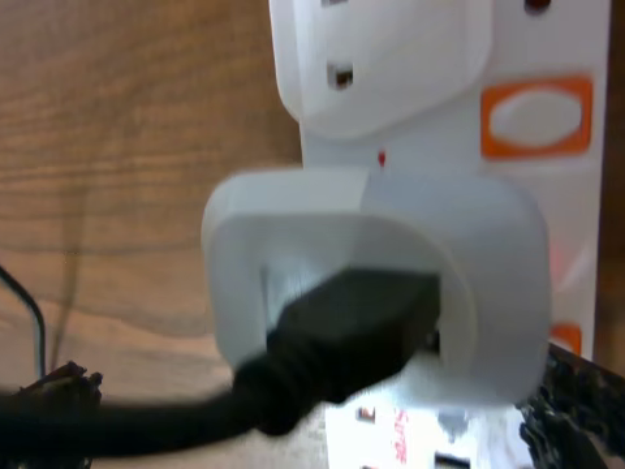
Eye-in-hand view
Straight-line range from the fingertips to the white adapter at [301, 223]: 0.041 m.
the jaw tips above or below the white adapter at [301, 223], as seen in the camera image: Below.
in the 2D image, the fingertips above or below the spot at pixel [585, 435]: Above.
